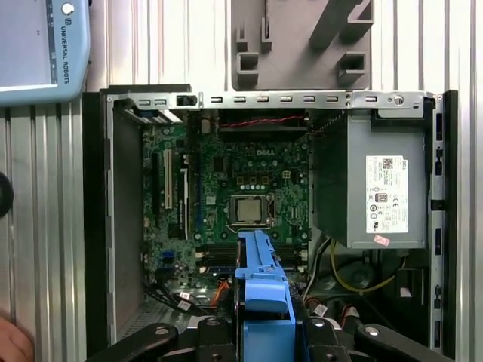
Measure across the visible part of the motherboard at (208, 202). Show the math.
Real span ≈ 24.4 cm
Opposite edges: (144, 203), (309, 202)
Span in pixels = √((309 − 144)² + (203 − 202)²) = 165 px
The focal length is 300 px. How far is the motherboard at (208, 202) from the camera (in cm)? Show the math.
Distance = focal length × real span / span in pixels = 300 × 24.4 / 165 = 44.4 cm
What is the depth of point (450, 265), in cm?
28.3
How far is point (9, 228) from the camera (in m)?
0.462
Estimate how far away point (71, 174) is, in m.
0.457
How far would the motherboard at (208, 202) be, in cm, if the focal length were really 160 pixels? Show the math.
Distance = focal length × real span / span in pixels = 160 × 24.4 / 165 = 23.7 cm
